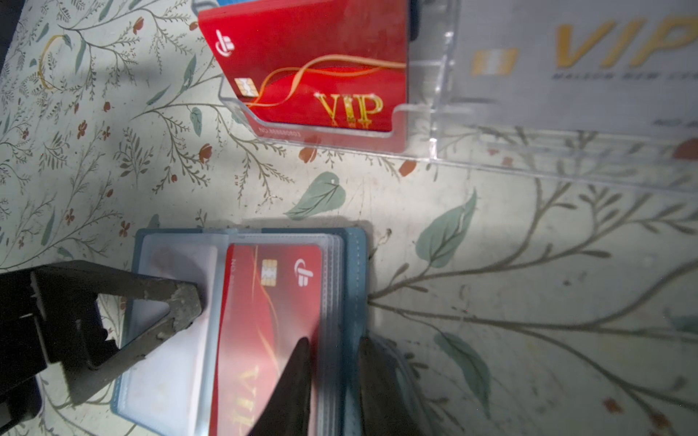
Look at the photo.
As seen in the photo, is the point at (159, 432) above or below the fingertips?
below

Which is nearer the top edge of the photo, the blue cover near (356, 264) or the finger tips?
the blue cover near (356, 264)

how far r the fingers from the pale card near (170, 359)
10.0 cm

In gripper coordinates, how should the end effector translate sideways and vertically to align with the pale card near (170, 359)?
left: 8.9 cm, down: 3.9 cm

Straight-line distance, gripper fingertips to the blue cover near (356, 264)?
3.3 cm

